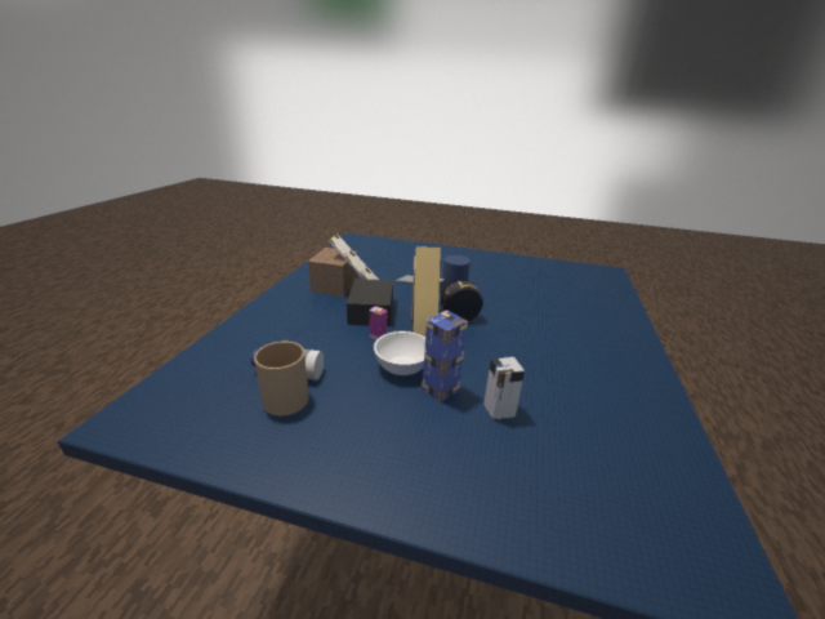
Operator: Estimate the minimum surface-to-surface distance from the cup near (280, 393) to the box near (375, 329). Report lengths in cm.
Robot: 17.8 centimeters.
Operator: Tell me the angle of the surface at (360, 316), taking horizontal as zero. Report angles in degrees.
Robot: 90 degrees.
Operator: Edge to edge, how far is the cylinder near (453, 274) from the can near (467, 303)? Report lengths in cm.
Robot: 12.0 centimeters.
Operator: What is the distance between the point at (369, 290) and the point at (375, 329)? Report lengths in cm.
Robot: 12.4 centimeters.
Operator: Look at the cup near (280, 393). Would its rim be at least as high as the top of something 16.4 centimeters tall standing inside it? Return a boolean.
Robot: False
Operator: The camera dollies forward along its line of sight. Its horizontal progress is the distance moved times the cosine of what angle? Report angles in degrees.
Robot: 28 degrees.
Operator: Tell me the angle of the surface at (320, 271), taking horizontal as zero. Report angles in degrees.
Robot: 90 degrees.
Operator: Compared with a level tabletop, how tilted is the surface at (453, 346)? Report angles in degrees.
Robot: 90 degrees.
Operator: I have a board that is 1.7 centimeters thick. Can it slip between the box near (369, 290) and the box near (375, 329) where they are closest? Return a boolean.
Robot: True
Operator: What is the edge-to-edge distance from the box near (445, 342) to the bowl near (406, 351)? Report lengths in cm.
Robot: 1.5 centimeters.
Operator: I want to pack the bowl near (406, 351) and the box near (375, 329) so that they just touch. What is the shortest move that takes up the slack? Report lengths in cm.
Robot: 3.3 centimeters.
